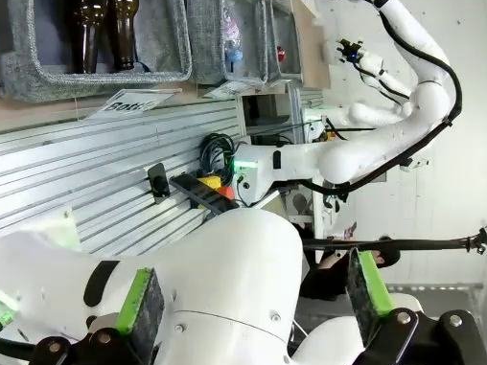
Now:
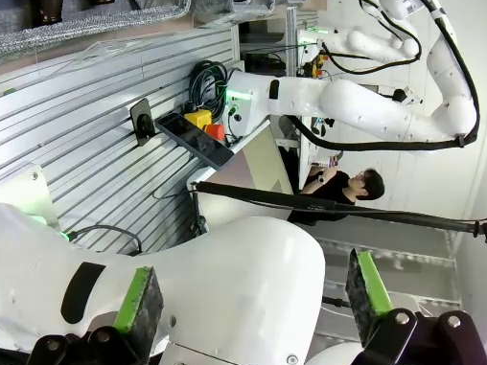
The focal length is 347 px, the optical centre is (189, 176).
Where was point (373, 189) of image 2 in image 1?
[388, 255]
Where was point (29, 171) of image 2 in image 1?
[61, 209]
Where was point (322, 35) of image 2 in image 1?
[326, 112]
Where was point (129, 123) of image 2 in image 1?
[147, 182]
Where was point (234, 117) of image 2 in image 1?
[242, 184]
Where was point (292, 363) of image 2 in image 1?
[276, 320]
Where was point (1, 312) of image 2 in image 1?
[30, 310]
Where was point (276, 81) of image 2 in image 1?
[278, 152]
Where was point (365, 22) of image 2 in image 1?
[369, 96]
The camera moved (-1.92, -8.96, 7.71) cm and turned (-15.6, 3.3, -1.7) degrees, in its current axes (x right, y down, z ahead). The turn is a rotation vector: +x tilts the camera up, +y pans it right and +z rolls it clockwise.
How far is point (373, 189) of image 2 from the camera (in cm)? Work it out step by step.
In image 1: (388, 255)
Lens distortion: too large to triangulate
Depth by eye ≈ 211.0 cm
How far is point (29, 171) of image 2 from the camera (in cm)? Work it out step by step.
In image 1: (61, 209)
Lens distortion: too large to triangulate
Depth by eye ≈ 44.8 cm
